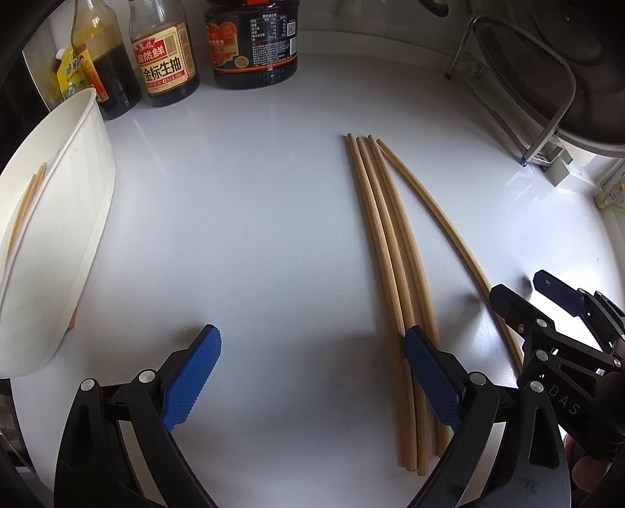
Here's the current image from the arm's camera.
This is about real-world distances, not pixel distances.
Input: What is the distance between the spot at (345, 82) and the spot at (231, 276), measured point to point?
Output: 0.250 m
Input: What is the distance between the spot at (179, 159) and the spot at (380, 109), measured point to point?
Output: 0.195 m
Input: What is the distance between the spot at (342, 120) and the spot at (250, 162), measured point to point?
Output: 0.094 m
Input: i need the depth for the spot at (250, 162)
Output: 0.161 m
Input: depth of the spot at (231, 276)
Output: 0.129 m
